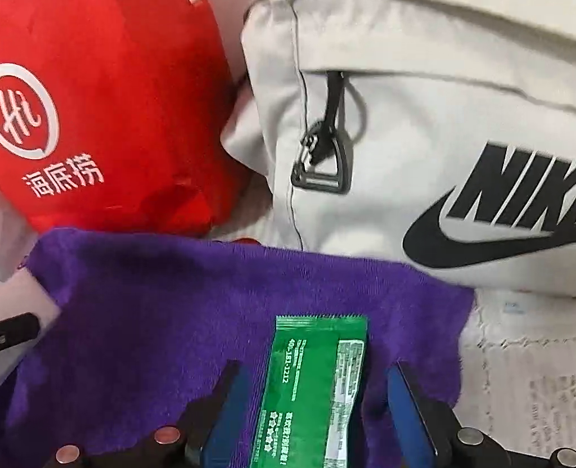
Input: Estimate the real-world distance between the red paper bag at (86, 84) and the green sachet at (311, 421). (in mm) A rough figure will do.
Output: 228 millimeters
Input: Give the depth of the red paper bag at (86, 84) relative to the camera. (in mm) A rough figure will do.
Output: 167 millimeters
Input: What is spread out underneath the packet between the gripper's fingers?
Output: A purple cloth
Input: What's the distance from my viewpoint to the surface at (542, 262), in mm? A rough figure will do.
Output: 158 millimeters
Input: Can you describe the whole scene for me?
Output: A green packet lies on a purple cloth, with a gripper's two fingers on either side of it. Behind the cloth are a red bag with white Chinese characters and an off-white Nike bag with a black logo and zip pull. Part of a pale object with a dark patch shows at the left edge.
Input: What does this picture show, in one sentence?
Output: A gripper is positioned around a green packet on a purple cloth, with a red bag and an off-white Nike bag behind it.
